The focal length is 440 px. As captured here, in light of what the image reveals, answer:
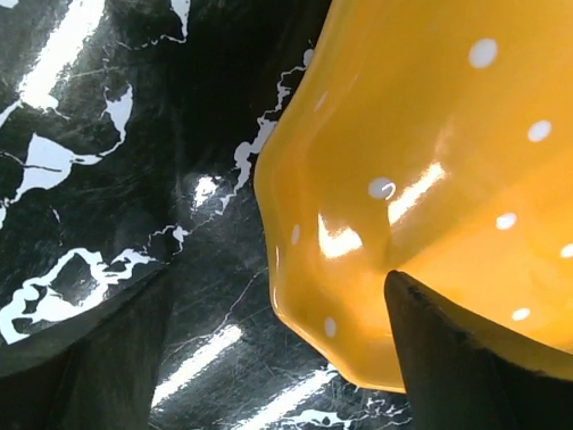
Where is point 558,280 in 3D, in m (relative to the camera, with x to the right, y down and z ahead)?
(0.103, 0.025, 0.165)

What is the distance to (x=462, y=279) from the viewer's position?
16.0 cm

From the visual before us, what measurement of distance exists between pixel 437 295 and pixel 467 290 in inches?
2.23

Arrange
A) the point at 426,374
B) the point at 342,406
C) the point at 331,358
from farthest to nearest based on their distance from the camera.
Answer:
1. the point at 342,406
2. the point at 331,358
3. the point at 426,374

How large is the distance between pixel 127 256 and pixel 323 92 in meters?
0.091

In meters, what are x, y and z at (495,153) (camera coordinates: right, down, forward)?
(0.062, -0.018, 0.131)

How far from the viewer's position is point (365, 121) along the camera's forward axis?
121mm

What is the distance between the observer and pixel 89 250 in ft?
0.498

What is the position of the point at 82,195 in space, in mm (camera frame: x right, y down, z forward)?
(-64, -6, 140)

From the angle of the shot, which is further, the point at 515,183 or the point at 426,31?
the point at 515,183

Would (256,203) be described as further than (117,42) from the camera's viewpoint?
Yes

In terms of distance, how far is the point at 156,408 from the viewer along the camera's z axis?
0.207m

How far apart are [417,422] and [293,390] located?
0.102 meters

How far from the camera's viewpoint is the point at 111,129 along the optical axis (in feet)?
0.420

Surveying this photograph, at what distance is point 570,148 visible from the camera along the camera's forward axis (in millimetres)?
132

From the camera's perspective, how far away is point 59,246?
15.0 cm

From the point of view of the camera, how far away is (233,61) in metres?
0.121

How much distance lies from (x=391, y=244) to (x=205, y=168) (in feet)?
0.216

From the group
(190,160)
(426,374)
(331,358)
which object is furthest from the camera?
(331,358)

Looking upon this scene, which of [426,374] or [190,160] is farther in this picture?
[190,160]

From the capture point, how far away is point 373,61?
11.0 centimetres

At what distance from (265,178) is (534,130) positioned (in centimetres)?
8.0

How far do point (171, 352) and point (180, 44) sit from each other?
0.408ft
